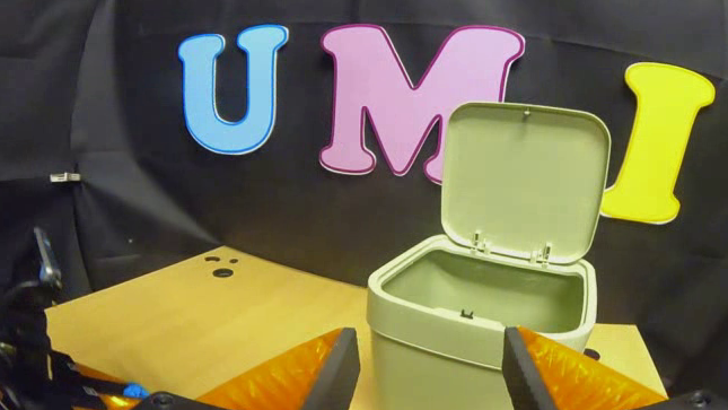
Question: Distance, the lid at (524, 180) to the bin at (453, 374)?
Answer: 25.2cm

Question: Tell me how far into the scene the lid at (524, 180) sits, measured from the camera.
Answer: 38.3cm

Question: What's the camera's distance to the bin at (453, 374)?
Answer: 27.7cm

